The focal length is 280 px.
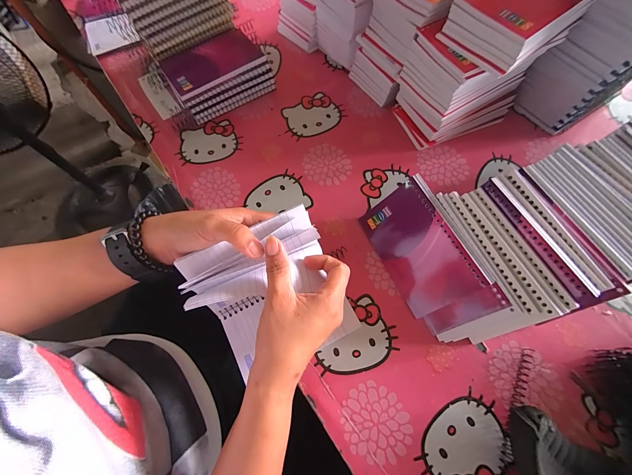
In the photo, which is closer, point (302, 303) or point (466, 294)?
point (302, 303)

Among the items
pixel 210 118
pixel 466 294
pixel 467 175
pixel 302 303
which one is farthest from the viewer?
pixel 210 118

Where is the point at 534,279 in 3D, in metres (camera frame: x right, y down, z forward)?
(0.196, 0.038, 0.246)

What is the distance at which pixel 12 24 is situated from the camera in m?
1.762

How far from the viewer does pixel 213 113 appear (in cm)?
39.9

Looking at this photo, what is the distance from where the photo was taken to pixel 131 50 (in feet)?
1.521

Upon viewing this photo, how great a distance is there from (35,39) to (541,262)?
2891mm

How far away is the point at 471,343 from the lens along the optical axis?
0.920ft

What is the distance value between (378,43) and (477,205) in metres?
0.245

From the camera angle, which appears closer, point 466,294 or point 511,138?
point 466,294

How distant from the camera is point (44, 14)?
0.563m

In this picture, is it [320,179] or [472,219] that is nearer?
[472,219]

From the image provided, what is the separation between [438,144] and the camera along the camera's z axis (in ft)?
1.239

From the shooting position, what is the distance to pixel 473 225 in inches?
10.62

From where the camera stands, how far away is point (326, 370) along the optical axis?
0.280 meters

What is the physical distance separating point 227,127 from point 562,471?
517 millimetres

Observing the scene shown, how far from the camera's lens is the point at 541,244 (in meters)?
0.252

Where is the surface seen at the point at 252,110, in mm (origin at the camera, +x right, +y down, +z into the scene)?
(-95, -191, 414)

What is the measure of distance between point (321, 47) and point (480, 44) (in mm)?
262

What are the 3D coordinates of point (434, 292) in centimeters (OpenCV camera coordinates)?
(12.1, 5.6, 28.2)

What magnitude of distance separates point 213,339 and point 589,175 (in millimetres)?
600

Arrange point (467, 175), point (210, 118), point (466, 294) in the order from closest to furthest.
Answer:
point (466, 294)
point (467, 175)
point (210, 118)

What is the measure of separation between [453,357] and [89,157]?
1.833 metres
